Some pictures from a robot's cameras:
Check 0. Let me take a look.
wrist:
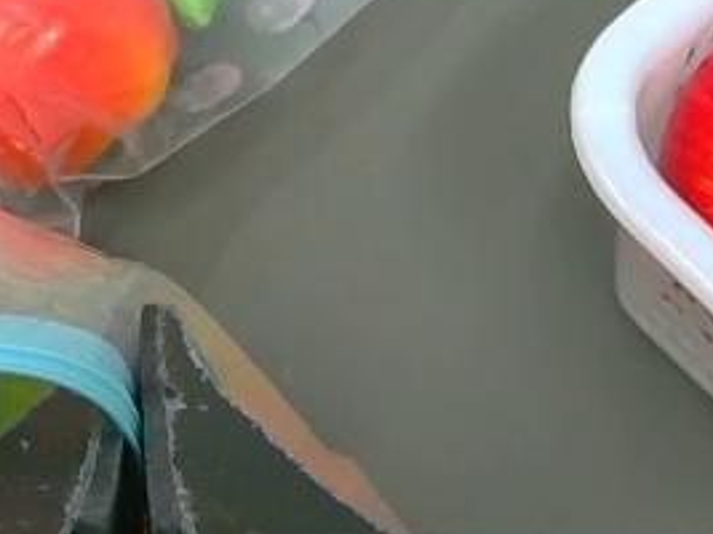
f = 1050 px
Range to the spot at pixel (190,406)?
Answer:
10.3cm.
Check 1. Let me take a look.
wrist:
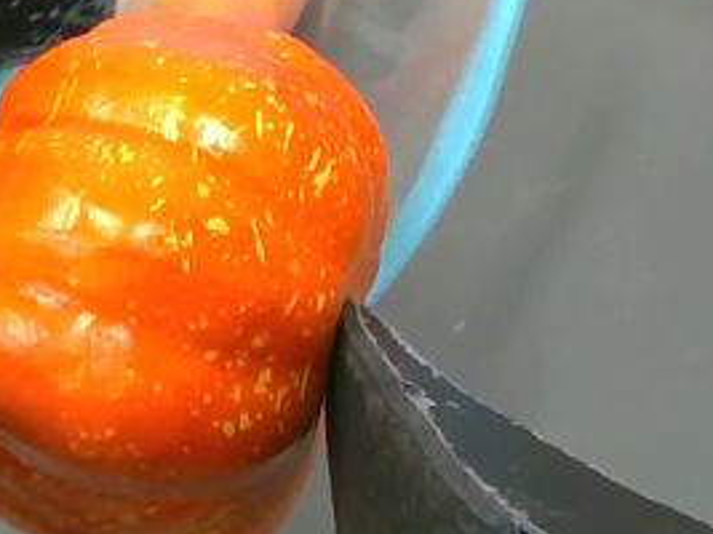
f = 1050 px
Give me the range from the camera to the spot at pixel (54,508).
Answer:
12.5cm.
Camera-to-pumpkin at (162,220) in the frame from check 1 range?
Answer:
11.6cm.
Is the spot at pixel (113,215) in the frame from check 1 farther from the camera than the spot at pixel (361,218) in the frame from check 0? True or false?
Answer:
False.
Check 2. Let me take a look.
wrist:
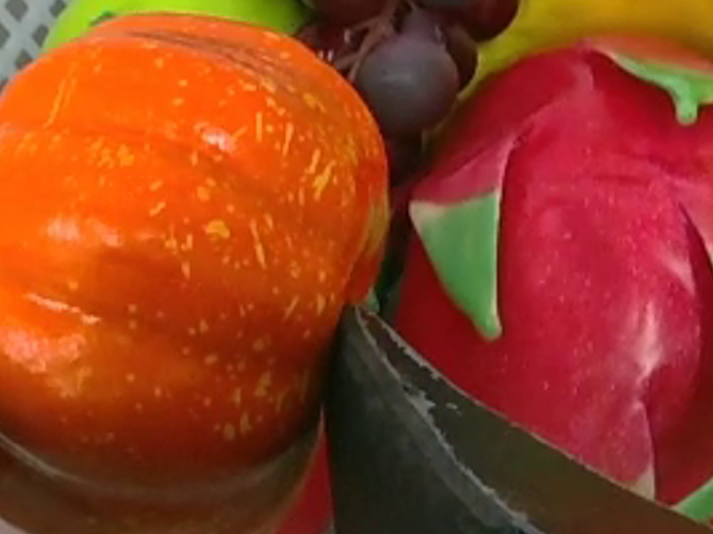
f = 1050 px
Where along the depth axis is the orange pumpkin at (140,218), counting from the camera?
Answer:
11.5cm.
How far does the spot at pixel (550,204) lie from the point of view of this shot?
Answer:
19.4cm.
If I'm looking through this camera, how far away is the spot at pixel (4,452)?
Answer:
12.2cm.
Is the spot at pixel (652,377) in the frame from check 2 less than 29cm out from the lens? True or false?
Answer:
True.
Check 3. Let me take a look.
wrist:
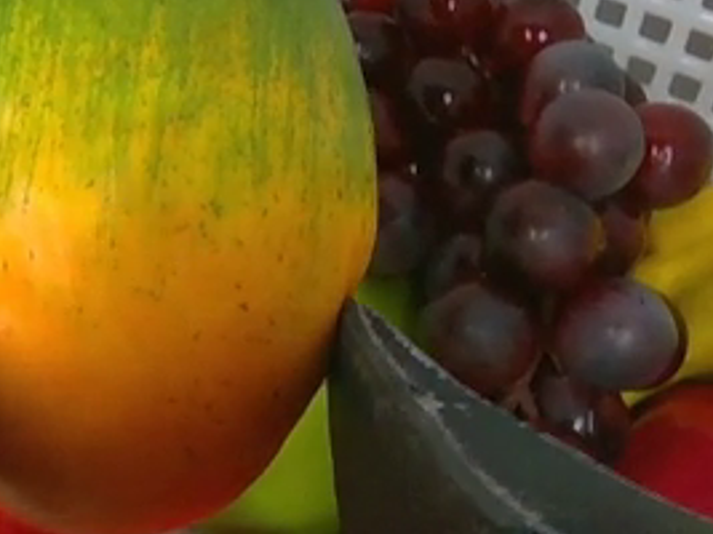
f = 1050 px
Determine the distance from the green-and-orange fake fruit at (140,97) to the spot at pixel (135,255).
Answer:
1.7cm.
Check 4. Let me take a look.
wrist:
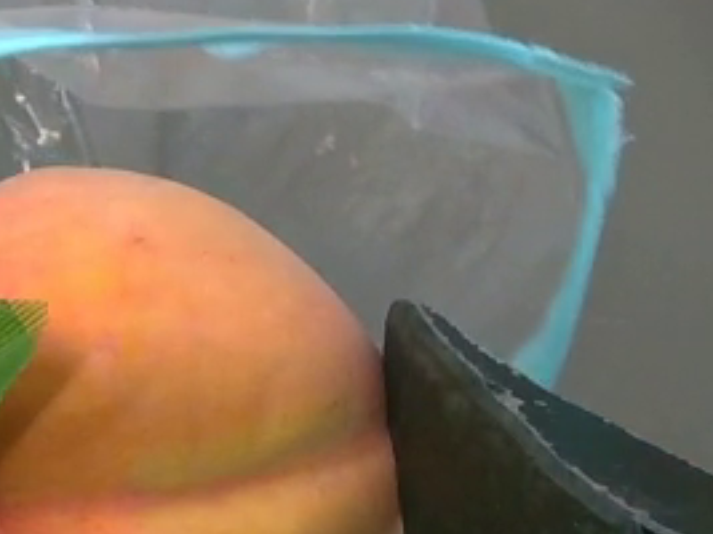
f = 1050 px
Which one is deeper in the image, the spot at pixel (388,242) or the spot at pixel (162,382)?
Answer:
The spot at pixel (388,242).
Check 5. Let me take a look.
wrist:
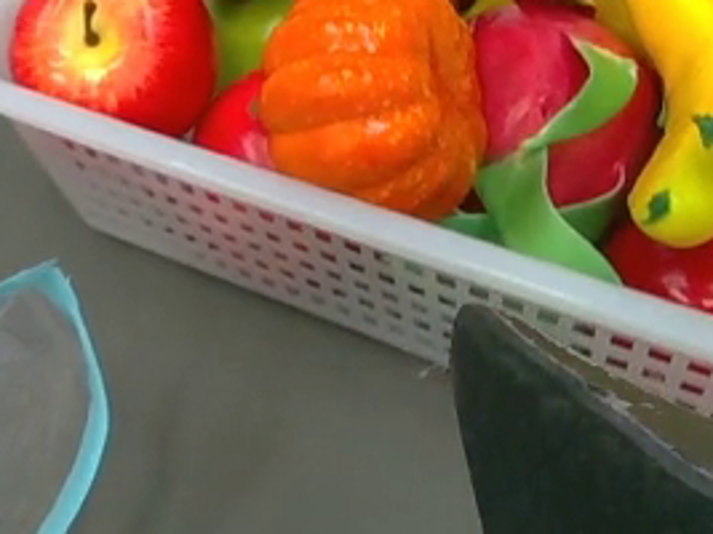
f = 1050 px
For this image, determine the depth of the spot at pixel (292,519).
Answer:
36.0cm.
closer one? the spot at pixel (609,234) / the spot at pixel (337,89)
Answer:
The spot at pixel (337,89).
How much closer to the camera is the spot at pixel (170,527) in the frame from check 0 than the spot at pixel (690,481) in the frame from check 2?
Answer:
9.3cm.
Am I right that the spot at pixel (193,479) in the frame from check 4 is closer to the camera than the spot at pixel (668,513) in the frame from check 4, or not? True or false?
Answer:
False.
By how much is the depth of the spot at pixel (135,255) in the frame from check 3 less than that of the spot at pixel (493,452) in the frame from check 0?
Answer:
20.8cm.
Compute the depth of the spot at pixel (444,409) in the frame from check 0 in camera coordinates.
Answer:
32.3cm.
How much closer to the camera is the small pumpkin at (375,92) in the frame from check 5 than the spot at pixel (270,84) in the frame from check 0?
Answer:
5.4cm.
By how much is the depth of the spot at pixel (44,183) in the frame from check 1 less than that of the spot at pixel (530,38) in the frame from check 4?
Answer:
16.7cm.
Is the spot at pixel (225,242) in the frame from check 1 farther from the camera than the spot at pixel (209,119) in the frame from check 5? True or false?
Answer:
False.
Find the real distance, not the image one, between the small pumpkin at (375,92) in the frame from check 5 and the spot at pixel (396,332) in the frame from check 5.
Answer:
11.3cm.
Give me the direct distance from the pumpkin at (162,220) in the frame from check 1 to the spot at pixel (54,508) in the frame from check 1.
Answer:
3.9cm.
